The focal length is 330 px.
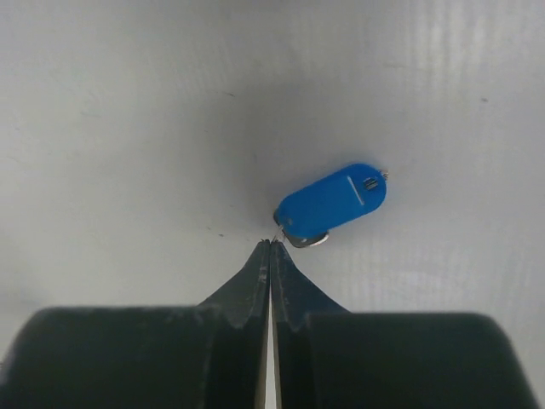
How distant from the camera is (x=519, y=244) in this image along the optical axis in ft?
0.449

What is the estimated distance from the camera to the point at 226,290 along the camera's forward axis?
0.292 feet

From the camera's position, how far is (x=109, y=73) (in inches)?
5.45

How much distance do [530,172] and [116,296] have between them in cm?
22.1

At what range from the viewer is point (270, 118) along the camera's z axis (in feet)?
0.439

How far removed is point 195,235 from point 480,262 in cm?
13.3

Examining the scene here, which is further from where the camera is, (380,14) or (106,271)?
(106,271)

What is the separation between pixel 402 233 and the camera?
0.146 m

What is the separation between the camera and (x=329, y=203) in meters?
0.139

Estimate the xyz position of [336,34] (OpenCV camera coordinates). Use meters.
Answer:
(0.022, -0.061, 0.115)

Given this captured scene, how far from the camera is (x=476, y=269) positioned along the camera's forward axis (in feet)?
0.481

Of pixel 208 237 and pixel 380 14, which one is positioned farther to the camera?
pixel 208 237

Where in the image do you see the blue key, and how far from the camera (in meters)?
(330,203), 0.139 meters

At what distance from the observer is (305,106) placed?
5.08 inches

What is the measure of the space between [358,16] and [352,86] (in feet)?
0.074

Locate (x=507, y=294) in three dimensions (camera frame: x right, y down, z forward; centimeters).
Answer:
(10.6, 3.9, 14.9)

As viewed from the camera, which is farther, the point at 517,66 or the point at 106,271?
the point at 106,271
